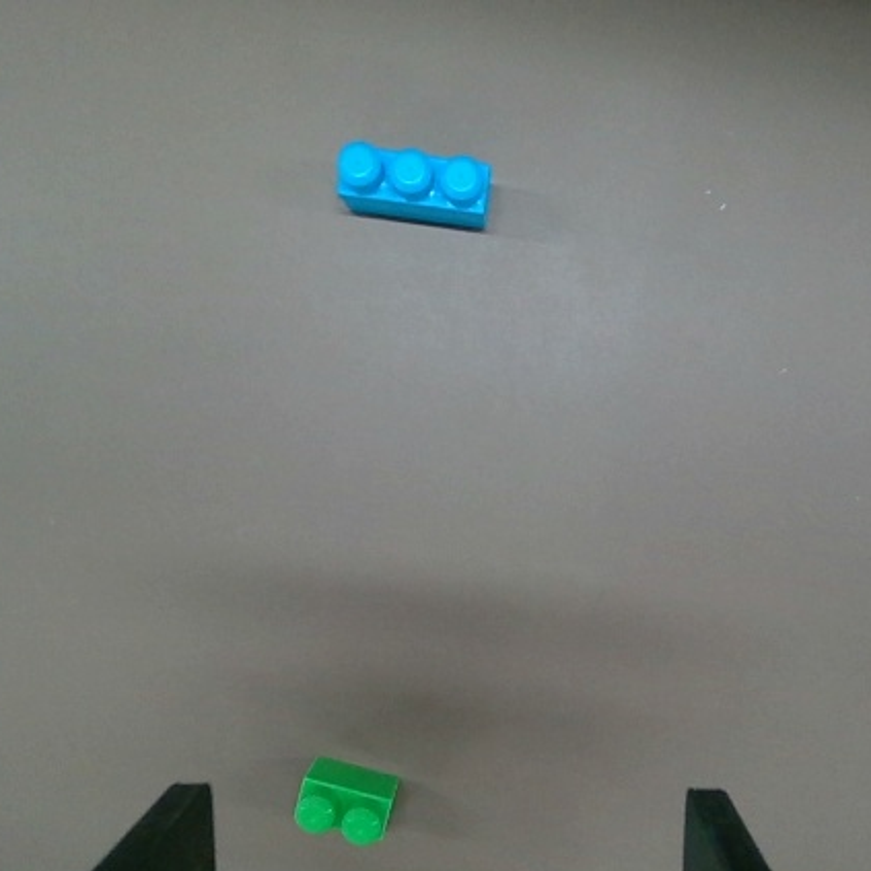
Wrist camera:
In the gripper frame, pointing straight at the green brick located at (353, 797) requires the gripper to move down.
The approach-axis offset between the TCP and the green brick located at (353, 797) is 0.36 m.
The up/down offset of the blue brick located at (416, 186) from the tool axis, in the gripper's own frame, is 0.23 m up.
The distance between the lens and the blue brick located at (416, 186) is 0.50 m.
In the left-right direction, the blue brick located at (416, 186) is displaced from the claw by 0.04 m to the left.
